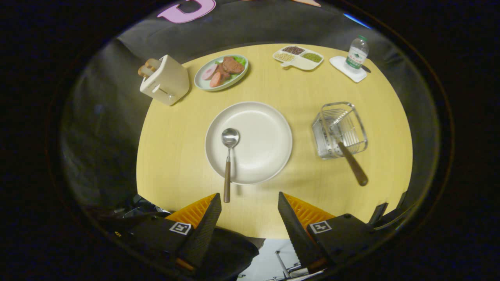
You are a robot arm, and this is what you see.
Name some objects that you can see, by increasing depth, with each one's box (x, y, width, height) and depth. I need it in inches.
- spatula with brown handle: [332, 132, 36, 54]; 4.9 in
- metal wire basket: [312, 102, 56, 57]; 9.4 in
- white round plate: [205, 101, 87, 84]; 11.4 in
- white divided tray: [272, 45, 52, 25]; 12.6 in
- cooked meat piece: [209, 72, 13, 15]; 13.5 in
- cooked meat piece: [215, 64, 15, 17]; 13.7 in
- cooked meat piece: [222, 57, 22, 17]; 13.9 in
- white round plate: [194, 54, 55, 37]; 15.4 in

